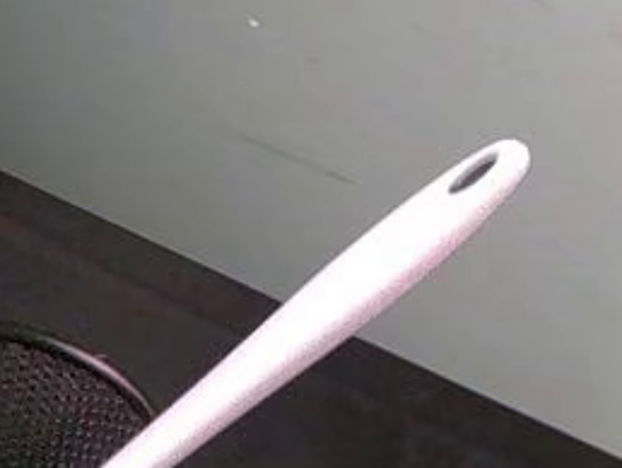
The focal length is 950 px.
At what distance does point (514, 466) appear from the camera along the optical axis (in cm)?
39.3

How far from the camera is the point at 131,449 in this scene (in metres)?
0.19

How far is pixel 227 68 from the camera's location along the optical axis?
2.553ft

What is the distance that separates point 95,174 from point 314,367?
0.50 meters

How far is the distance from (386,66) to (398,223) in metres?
0.56

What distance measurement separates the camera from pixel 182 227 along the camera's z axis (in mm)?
843

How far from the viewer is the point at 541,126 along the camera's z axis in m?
0.69

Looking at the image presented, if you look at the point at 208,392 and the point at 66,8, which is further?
the point at 66,8

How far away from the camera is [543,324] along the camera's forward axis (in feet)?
2.44

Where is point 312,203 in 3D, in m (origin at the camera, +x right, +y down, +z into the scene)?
(0.003, -0.024, 0.787)

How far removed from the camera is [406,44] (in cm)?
71.4

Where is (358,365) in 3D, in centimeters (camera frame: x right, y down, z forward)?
(2.2, 5.9, 42.4)

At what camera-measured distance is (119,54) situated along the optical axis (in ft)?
2.66

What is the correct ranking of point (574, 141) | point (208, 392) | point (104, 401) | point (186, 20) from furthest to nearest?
point (186, 20) → point (574, 141) → point (104, 401) → point (208, 392)

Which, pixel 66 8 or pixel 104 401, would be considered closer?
pixel 104 401

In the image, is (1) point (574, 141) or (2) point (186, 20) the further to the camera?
(2) point (186, 20)

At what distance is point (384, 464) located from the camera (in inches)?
14.82

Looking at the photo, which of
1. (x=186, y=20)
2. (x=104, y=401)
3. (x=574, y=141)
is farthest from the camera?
(x=186, y=20)

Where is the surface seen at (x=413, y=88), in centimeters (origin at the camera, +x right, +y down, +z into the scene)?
(7.9, -11.0, 72.3)

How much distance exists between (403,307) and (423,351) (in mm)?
41

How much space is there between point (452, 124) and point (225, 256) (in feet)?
0.78

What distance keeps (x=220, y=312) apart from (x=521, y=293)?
0.37 meters

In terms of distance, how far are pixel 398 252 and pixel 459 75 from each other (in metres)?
0.55
